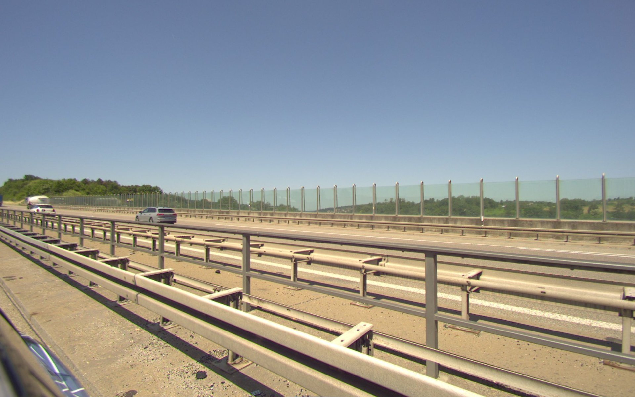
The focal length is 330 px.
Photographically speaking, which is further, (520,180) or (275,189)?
(275,189)

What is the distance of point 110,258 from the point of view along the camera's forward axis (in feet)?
26.5

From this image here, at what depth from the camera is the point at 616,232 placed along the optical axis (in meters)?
16.0

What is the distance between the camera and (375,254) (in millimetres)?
11282

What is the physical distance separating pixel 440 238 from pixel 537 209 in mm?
5640

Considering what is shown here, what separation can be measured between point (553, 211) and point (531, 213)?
104cm

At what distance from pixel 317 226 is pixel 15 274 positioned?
23951 millimetres

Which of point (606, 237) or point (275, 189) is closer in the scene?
point (606, 237)

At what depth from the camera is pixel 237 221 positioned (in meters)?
37.9

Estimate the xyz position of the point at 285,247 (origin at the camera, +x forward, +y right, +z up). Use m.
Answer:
(12.67, -1.03, -1.88)

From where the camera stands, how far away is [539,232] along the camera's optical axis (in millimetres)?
18102

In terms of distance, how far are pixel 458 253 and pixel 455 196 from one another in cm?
1123

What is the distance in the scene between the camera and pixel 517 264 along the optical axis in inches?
379

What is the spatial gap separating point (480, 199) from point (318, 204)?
44.8ft

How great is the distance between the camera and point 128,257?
852 centimetres

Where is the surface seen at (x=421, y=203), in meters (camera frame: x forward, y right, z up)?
(24.13, 7.94, -0.43)

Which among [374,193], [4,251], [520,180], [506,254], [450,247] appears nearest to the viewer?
[4,251]

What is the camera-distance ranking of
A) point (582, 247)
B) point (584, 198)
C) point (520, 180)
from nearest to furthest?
point (582, 247)
point (584, 198)
point (520, 180)

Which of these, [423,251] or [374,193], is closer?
[423,251]

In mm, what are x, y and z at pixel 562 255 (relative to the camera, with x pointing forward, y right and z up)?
(11762, 8887, -2030)

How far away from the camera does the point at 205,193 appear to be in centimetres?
4393

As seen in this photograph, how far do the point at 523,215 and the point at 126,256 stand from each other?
818 inches

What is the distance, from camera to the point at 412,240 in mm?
17951
